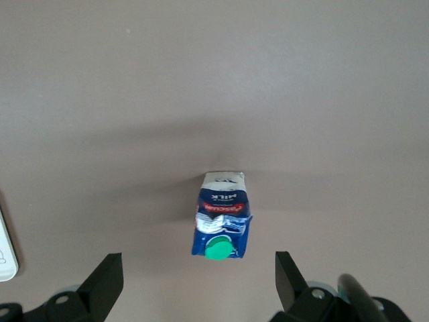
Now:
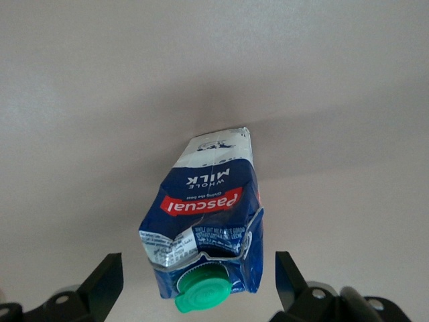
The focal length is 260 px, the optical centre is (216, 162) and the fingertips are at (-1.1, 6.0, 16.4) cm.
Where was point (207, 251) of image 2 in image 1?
[226, 228]
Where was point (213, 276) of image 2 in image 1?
[226, 241]
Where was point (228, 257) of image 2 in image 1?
[235, 231]
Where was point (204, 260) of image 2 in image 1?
[223, 232]
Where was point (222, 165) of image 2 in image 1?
[231, 191]
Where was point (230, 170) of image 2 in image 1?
[236, 195]
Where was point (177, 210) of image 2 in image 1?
[209, 209]
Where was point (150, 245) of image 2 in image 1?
[202, 220]
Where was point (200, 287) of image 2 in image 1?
[220, 245]
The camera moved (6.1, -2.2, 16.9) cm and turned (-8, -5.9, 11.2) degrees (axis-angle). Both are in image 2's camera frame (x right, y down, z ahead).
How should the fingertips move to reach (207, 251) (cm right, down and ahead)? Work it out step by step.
In image 1: (226, 228)
Lens distortion: small
With the camera's turn undone = (226, 228) rotated by (8, 5.9, -11.2) degrees = (261, 185)
Shift in y = 185 - 251 = -66 px
Pixels from centre = 185 - 162 = 23 px
Depth = (focal length * move down - pixels from centre * move ahead) / shift = (260 * (-2.2) - 23 * 16.9) / (-66) = (-572 - 388.7) / (-66) = -960.7 / (-66) = 14.6 cm
Right of the camera = (x - centre x) * depth / focal length = (207 - 216) * 14.6 / 260 = -0.5 cm
Down from the camera = (y - centre y) * depth / focal length = (251 - 162) * 14.6 / 260 = 5.0 cm
From the fingertips = (right, down, depth) - fingertips = (-0.5, 5.0, 14.6) - (-1.1, 6.0, 16.4) = (0.6, -1.0, -1.8) cm
Between the fingers? maybe
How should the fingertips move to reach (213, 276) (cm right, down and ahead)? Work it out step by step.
In image 1: (226, 241)
Lens distortion: small
With the camera's turn undone = (226, 241) rotated by (8, 5.9, -11.2) degrees = (264, 198)
Shift in y = 198 - 276 = -78 px
Pixels from centre = 198 - 162 = 36 px
Depth = (focal length * move down - pixels from centre * move ahead) / shift = (260 * (-2.2) - 36 * 16.9) / (-78) = (-572 - 608.4) / (-78) = -1180.4 / (-78) = 15.1 cm
Right of the camera = (x - centre x) * depth / focal length = (213 - 216) * 15.1 / 260 = -0.2 cm
Down from the camera = (y - centre y) * depth / focal length = (276 - 162) * 15.1 / 260 = 6.6 cm
From the fingertips = (right, down, depth) - fingertips = (-0.2, 6.6, 15.1) - (-1.1, 6.0, 16.4) = (0.9, 0.6, -1.3) cm
Between the fingers? yes
